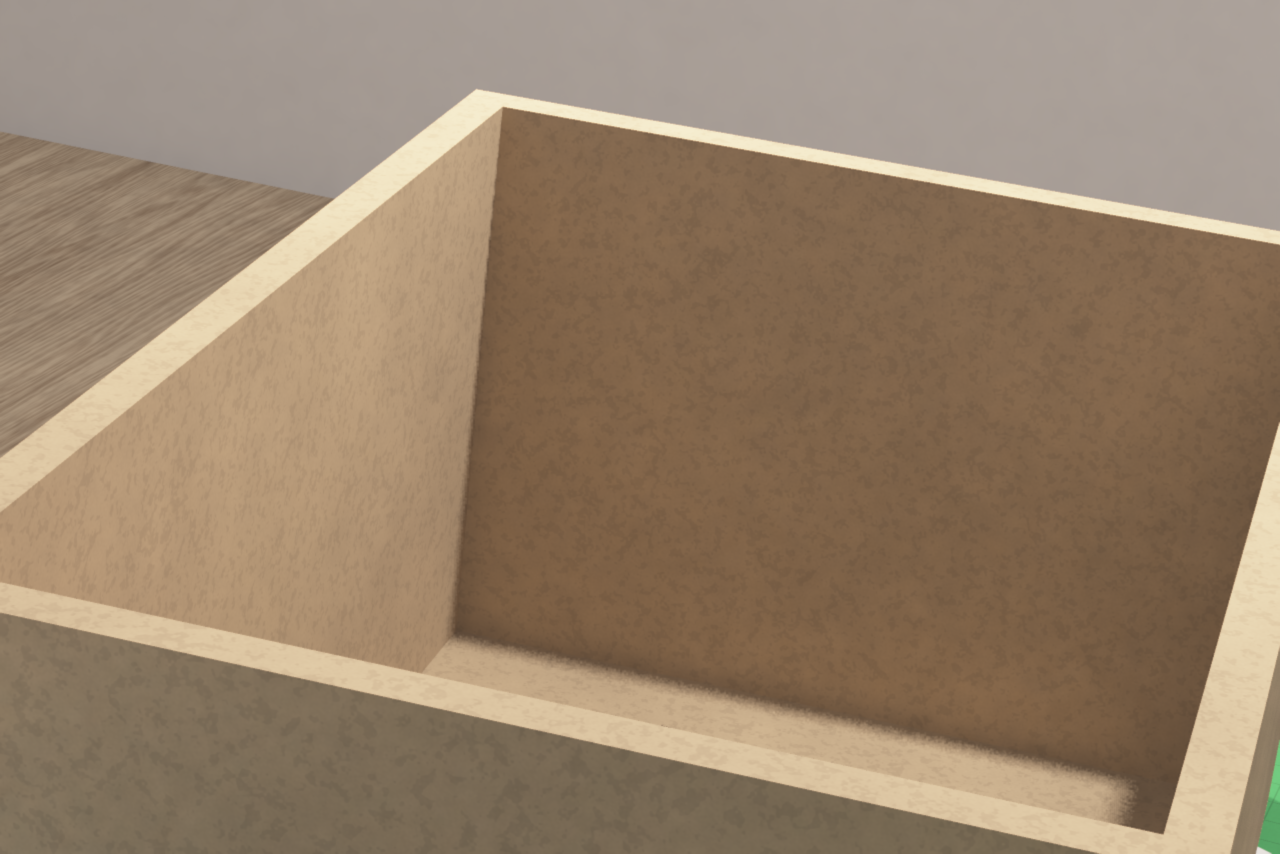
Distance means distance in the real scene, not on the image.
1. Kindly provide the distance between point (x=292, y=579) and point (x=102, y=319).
Straight line: 2.95 meters.
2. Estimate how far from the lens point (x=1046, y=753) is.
Estimated at 0.98 meters.
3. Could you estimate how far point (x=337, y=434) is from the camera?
0.86 meters.
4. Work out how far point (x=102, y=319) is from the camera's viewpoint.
Maybe 3.75 meters.
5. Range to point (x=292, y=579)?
It's 0.85 meters away.
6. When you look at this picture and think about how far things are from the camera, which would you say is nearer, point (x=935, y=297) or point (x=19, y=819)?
That would be point (x=19, y=819).
